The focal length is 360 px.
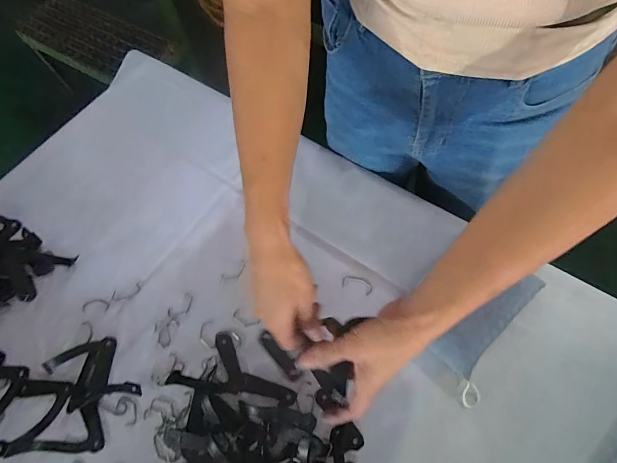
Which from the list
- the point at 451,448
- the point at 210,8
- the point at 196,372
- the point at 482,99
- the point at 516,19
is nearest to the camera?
the point at 516,19

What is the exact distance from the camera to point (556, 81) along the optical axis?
1.209 ft

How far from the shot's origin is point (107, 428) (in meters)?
0.43

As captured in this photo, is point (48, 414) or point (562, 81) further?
point (48, 414)

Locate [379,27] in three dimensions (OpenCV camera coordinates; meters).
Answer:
(0.070, -0.201, 0.353)

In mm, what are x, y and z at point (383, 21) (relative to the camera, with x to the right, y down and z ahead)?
(73, -203, 346)

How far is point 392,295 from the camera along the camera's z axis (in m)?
0.48

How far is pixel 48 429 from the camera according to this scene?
1.405ft

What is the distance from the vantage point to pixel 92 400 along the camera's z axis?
0.44 m

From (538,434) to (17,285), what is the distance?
0.69m

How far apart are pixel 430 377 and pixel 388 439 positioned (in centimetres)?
8.5

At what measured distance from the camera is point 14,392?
0.45 metres

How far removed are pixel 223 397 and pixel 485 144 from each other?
17.12 inches

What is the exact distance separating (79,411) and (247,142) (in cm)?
38.8

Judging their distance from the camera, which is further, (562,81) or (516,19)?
(562,81)

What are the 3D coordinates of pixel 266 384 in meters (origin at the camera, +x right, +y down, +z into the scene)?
(-0.052, 0.189, 0.442)

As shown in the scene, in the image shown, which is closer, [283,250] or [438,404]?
[283,250]

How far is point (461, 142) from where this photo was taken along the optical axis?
0.43 m

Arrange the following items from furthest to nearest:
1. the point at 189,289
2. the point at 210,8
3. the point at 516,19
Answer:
the point at 210,8
the point at 189,289
the point at 516,19

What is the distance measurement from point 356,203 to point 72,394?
446 millimetres

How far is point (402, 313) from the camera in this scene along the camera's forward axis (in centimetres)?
30.1

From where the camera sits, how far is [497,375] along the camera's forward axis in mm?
426

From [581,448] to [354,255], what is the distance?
0.33 meters
